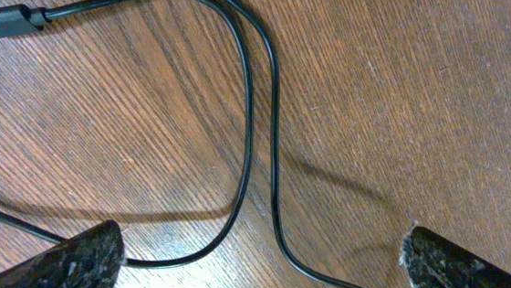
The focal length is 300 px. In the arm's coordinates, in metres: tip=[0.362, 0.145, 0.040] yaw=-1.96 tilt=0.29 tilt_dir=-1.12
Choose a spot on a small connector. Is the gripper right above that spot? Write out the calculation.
Small connector: at (12, 20)
Going straight down, the gripper lands at: (250, 180)
Offset right in the picture ≈ -0.086 m
Offset up in the picture ≈ 0.070 m
Picture right, in the arm's axes = (cos(yaw), sin(yaw)) = (cos(-1.96), sin(-1.96)) = (-0.379, -0.925)
Picture up, in the arm's axes = (-sin(yaw), cos(yaw)) = (0.925, -0.379)
Move = offset right × picture right + offset up × picture up = -0.086 × (-0.379, -0.925) + 0.070 × (0.925, -0.379) = (0.097, 0.053) m
New position = tip + move = (0.362, 0.145) + (0.097, 0.053) = (0.459, 0.198) m
Length of the move = √(0.097² + 0.053²) = 0.111 m
Lined up (within 0.02 m)? 0.111 ≥ 0.02, so no
